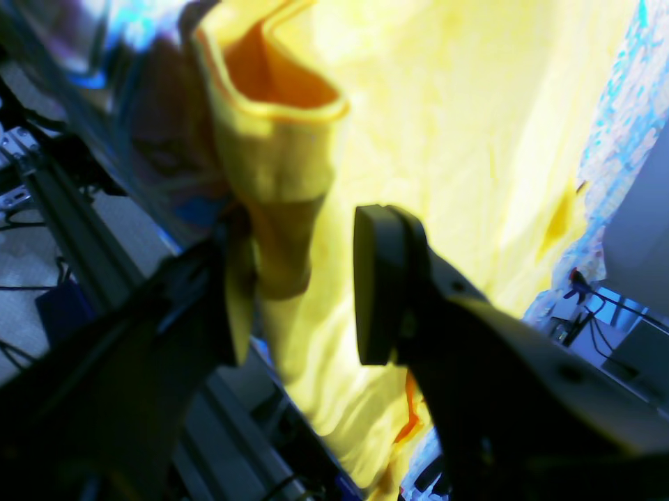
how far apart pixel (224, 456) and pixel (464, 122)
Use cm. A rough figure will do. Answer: 26 centimetres
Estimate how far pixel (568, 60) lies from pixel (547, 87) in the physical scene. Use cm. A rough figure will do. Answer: 3 centimetres
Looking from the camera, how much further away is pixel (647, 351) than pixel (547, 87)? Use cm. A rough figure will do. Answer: 111 centimetres
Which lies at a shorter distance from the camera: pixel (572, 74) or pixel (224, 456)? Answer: Pixel (224, 456)
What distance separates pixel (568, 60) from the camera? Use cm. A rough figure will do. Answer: 29 centimetres
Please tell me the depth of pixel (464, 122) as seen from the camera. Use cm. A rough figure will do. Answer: 22 centimetres
